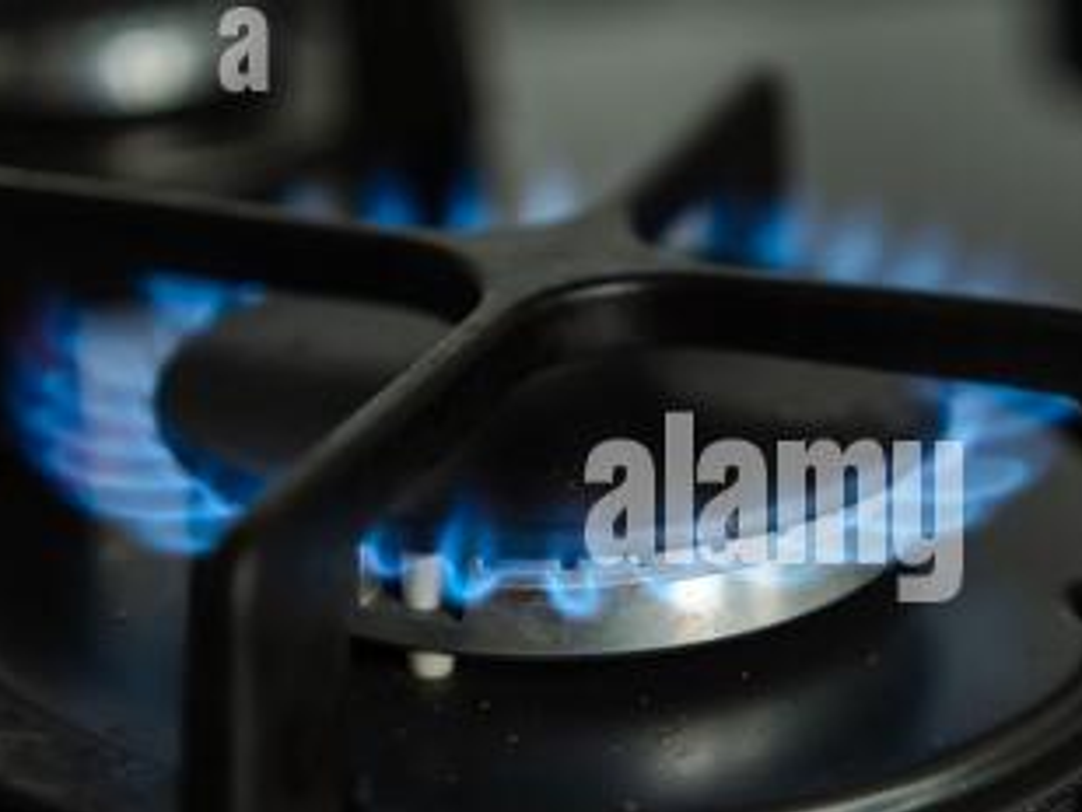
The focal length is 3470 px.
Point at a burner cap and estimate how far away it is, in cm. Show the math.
Pixel: (530, 474)
Opposite edges: (159, 411), (880, 565)
Size in pixels = sqrt((880 - 159)**2 + (565 - 411)**2) = 737 px
Physical size ~ 7.0 cm
Depth = focal length * physical size / size in pixels = 3470 * 7.0 / 737 = 33.0 cm
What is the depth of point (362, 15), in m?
0.44
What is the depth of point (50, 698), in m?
0.32
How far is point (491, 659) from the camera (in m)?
0.31
